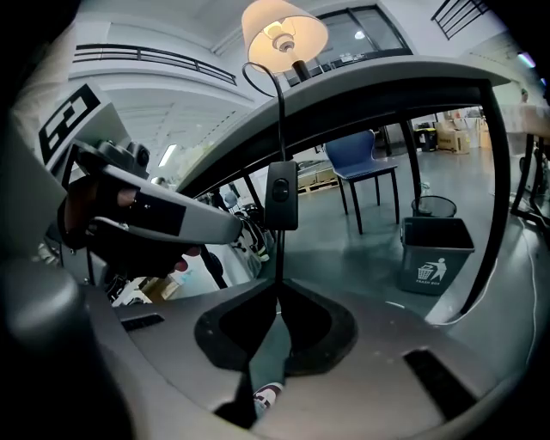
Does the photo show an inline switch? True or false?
True
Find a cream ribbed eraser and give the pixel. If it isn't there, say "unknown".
unknown
